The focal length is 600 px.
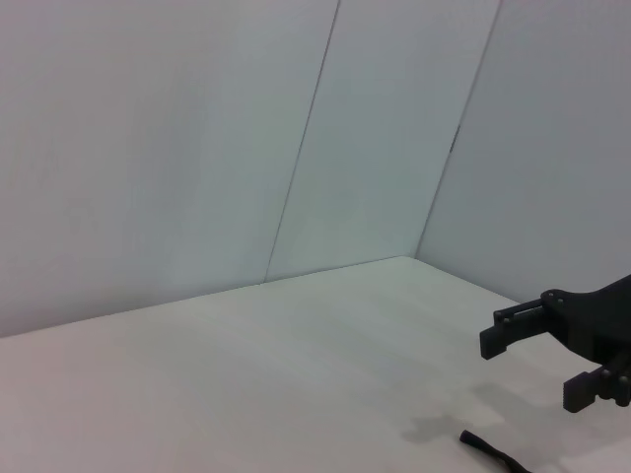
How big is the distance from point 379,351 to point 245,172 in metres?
0.216

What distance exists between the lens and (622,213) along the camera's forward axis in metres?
0.807

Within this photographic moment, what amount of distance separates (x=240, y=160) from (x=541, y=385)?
37.6 cm

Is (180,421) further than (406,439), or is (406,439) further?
(406,439)

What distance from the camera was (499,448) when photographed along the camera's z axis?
1.544 ft

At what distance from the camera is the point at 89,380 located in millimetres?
410

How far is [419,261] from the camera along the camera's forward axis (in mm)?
958

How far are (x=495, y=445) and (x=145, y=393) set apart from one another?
271mm

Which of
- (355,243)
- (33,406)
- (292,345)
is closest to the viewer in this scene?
(33,406)

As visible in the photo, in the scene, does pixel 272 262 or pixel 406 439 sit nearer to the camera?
pixel 406 439

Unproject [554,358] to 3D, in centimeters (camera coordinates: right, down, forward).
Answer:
(28.5, 13.8, 70.3)

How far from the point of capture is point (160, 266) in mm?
541

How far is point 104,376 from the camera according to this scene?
41.8 centimetres

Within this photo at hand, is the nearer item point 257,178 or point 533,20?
point 257,178

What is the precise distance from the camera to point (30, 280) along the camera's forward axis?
1.461ft

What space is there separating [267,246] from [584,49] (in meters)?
0.514

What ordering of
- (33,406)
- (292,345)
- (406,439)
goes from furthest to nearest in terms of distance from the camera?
(292,345)
(406,439)
(33,406)

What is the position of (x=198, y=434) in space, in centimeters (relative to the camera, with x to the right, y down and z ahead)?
(-7.1, 12.5, 38.6)

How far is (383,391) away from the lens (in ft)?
1.661

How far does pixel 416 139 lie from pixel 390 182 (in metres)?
0.069

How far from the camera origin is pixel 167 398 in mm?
414

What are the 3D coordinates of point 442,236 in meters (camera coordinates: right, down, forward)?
(0.209, -0.004, 0.945)

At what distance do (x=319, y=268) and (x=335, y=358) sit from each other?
0.228 metres
